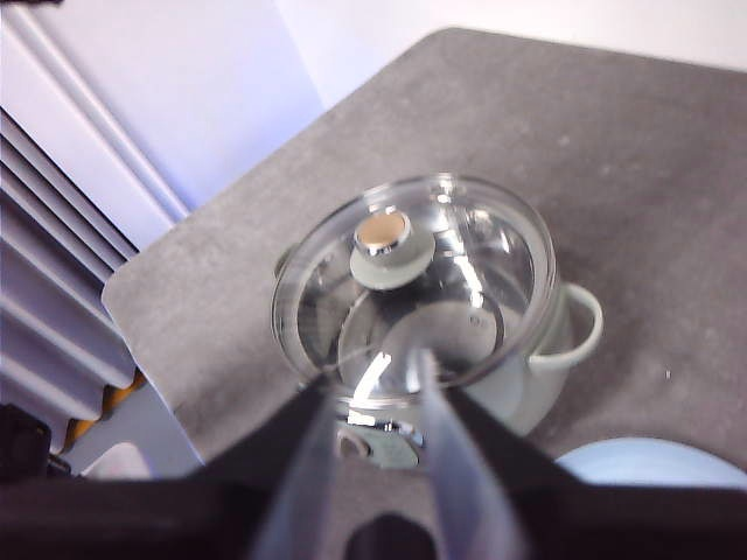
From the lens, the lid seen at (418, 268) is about thirty-nine centimetres away.
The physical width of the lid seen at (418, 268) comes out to twenty-three centimetres.
